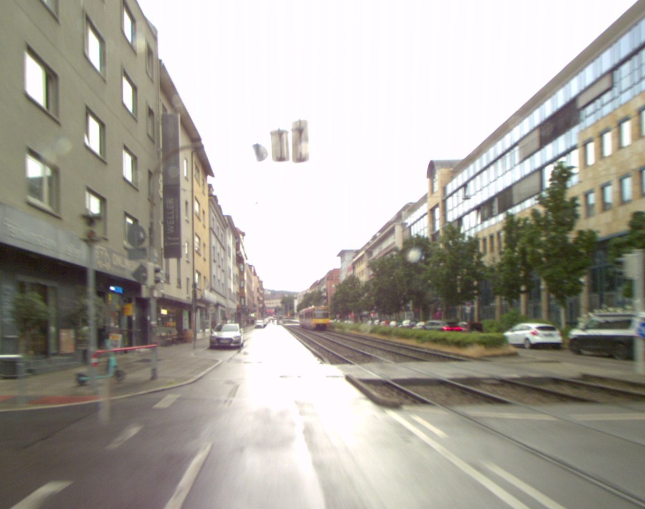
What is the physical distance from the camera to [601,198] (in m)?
34.5

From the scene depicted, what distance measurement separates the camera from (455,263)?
4686 cm

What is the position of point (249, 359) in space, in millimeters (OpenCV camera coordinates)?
(-3260, 4627, 21495)

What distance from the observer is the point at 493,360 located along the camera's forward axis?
18.2 metres

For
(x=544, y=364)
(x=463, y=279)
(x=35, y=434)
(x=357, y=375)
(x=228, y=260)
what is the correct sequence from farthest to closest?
(x=228, y=260) > (x=463, y=279) > (x=544, y=364) > (x=357, y=375) > (x=35, y=434)

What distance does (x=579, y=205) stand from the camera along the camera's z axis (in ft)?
104

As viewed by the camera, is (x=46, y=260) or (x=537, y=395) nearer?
(x=537, y=395)

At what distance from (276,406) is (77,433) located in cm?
334

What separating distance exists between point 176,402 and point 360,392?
391cm

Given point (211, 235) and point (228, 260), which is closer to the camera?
point (211, 235)

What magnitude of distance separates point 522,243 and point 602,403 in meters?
28.7

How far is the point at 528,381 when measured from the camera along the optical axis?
13683 millimetres

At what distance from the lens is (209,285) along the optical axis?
45574mm

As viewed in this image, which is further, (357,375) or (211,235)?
(211,235)

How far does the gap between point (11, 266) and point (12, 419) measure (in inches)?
272

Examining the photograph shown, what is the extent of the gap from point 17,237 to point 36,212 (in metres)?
1.64

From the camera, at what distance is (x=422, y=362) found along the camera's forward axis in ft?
56.0

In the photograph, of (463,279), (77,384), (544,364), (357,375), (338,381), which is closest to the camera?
(77,384)

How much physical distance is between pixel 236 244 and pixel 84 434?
7106cm

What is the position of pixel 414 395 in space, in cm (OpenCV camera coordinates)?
(193, 305, 1073)

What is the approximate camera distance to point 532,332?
2907 centimetres

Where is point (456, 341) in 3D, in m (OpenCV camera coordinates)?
(6.49, 4.44, 25.37)

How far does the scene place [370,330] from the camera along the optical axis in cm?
4614
